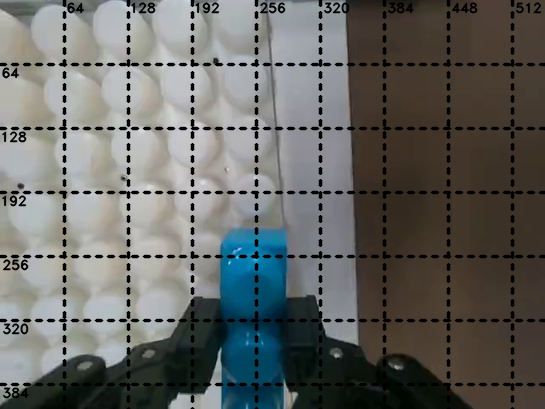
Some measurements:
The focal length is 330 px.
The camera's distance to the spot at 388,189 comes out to 216 millimetres.
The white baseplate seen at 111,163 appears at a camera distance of 190 millimetres.
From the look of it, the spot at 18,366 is 200 millimetres from the camera.
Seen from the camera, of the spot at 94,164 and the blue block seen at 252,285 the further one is the spot at 94,164.
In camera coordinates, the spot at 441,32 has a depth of 203 millimetres.
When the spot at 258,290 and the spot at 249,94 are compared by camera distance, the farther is the spot at 249,94.
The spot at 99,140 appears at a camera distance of 182 millimetres.
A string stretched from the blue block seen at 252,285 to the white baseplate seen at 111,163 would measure 121 millimetres.
